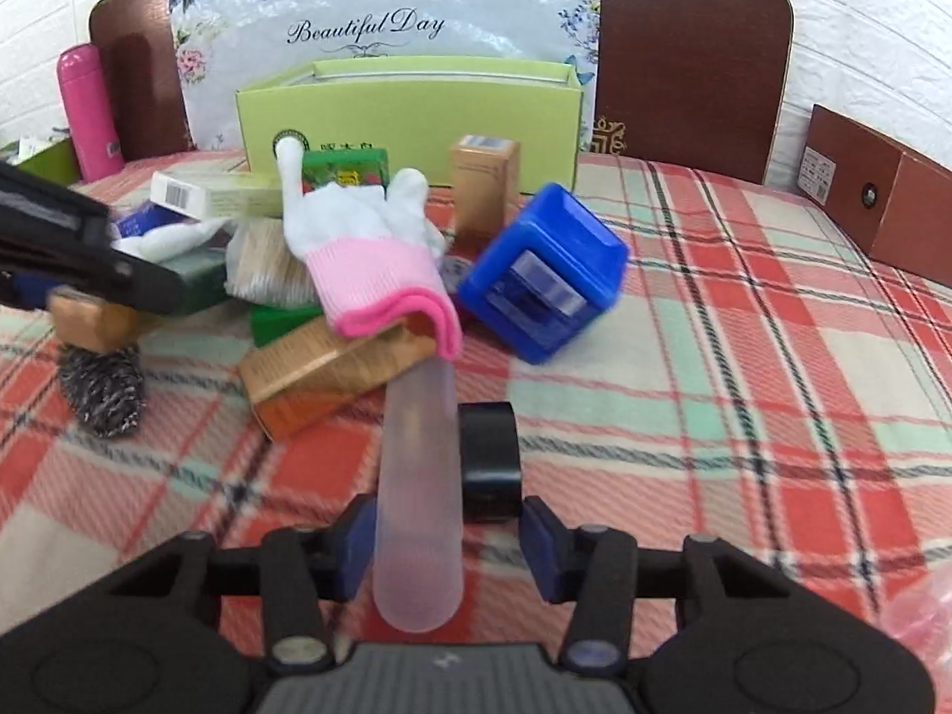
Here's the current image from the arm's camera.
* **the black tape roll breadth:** 1.8 centimetres
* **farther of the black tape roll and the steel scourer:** the steel scourer
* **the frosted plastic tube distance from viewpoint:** 14.1 centimetres
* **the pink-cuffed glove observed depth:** 19.8 centimetres
